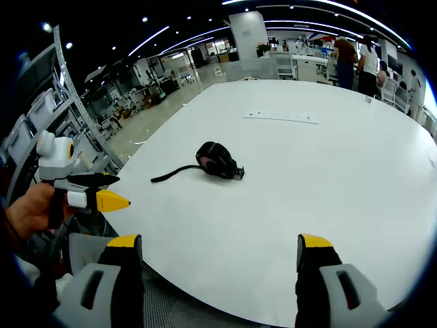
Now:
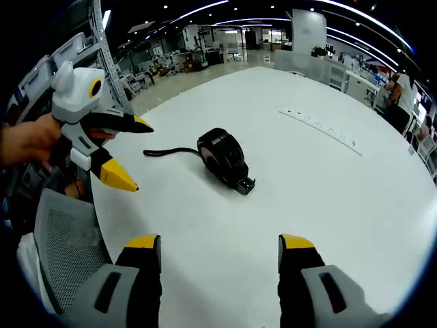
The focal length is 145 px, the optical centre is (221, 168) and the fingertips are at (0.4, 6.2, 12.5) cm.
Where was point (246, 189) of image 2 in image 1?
[240, 175]
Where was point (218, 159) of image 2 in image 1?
[215, 161]
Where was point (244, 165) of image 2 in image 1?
[232, 160]
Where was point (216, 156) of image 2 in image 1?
[214, 159]
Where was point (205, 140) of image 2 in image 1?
[202, 152]
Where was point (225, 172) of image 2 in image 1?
[222, 169]
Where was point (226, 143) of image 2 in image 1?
[217, 148]
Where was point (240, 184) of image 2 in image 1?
[234, 173]
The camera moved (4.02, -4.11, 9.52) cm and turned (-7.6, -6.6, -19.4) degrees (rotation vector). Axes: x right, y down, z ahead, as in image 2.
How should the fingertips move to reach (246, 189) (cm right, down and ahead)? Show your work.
Same point in image 1: (240, 175)
Lens distortion: small
Corrected for the turn = (240, 175) rotated by (7.6, 6.6, 19.4) degrees = (257, 165)
Parallax in y = 165 − 189 = -24 px
Pixels from centre = 165 − 168 = -3 px
Depth = (focal length × move down − pixels from centre × move ahead) ÷ parallax = (145 × (-4.11) − (-3) × 9.52) ÷ (-24) = (-595.95 − (-28.56)) ÷ (-24) = -567.39 ÷ (-24) = 23.6 cm
Right of the camera ≈ 4.2 cm
Down from the camera ≈ 3.5 cm
From the fingertips = (right, down, depth) − fingertips = (4.2, 3.5, 23.6) − (0.4, 6.2, 12.5) = (3.8, -2.7, 11.1) cm
Between the fingers? no
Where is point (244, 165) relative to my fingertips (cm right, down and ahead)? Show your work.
Same point in image 1: (232, 160)
Lens distortion: small
Corrected for the turn = (232, 160) rotated by (7.6, 6.6, 19.4) degrees = (254, 148)
Parallax in y = 148 − 165 = -17 px
Pixels from centre = 148 − 168 = -20 px
Depth = (focal length × move down − pixels from centre × move ahead) ÷ parallax = (145 × (-4.11) − (-20) × 9.52) ÷ (-17) = (-595.95 − (-190.4)) ÷ (-17) = -405.55 ÷ (-17) = 23.9 cm
Right of the camera ≈ 3.9 cm
Down from the camera ≈ -0.6 cm
From the fingertips = (right, down, depth) − fingertips = (3.9, -0.6, 23.9) − (0.4, 6.2, 12.5) = (3.5, -6.8, 11.4) cm
Between the fingers? no
